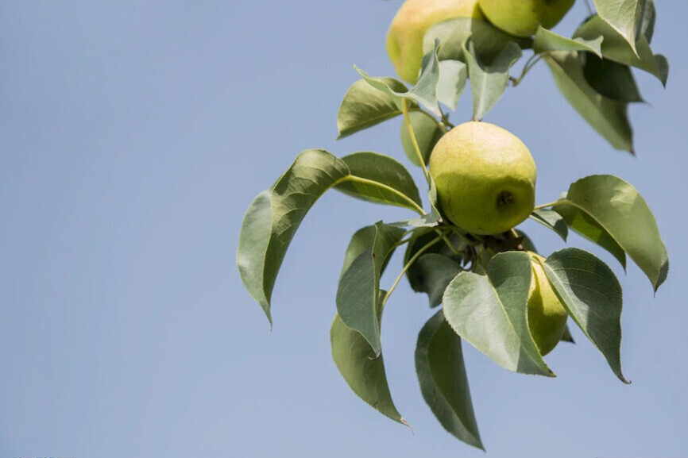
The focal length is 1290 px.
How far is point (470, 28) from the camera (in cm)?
84.2
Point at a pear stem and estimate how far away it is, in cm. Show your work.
Position in the image: (413, 139)
Edge pixels: (403, 101), (428, 182)
Apparent size = √((428 − 403)² + (182 − 101)²) = 85 px
True size ≈ 5.4 cm
Distance = focal length × true size ÷ apparent size = 1290 × 5.4 ÷ 85 = 82.0 cm
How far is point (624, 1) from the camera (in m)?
0.712
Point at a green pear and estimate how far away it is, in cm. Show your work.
Position in the image: (483, 178)
Edge pixels: (455, 126), (511, 228)
Apparent size = √((511 − 455)² + (228 − 126)²) = 116 px
True size ≈ 6.6 cm
Distance = focal length × true size ÷ apparent size = 1290 × 6.6 ÷ 116 = 73.4 cm
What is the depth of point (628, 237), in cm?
74.8
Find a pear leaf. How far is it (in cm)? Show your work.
Position in the image: (282, 219)
Edge pixels: (245, 286), (321, 149)
Apparent size = √((321 − 245)² + (286 − 149)²) = 157 px
True size ≈ 8.6 cm
Distance = focal length × true size ÷ apparent size = 1290 × 8.6 ÷ 157 = 70.7 cm
